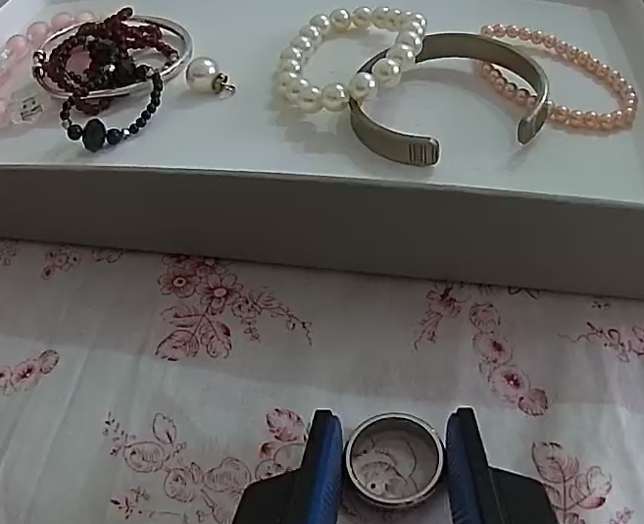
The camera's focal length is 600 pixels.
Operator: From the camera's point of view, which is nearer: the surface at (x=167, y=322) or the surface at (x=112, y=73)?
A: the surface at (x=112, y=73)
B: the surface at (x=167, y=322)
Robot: B
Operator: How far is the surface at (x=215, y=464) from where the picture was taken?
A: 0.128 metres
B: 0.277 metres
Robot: A
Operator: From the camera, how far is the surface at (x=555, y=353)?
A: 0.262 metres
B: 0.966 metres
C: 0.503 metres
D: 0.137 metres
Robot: D
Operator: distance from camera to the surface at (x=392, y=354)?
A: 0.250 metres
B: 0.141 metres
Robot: B
